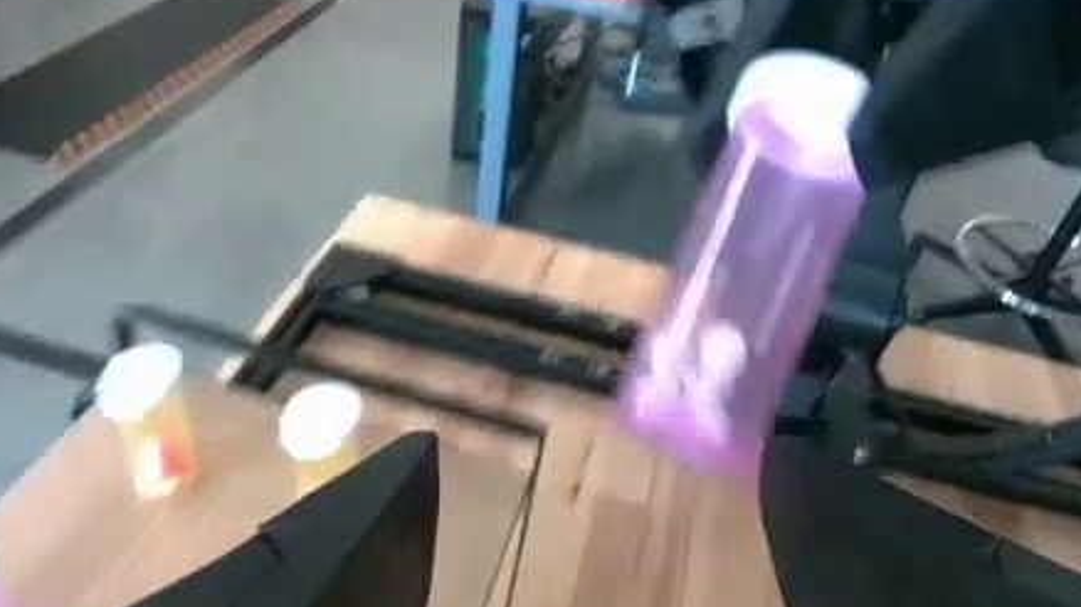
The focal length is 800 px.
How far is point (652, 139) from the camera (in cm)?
241.8
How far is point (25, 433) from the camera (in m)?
1.517
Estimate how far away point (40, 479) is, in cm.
32.2
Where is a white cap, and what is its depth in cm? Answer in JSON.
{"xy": [139, 376], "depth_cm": 29.3}
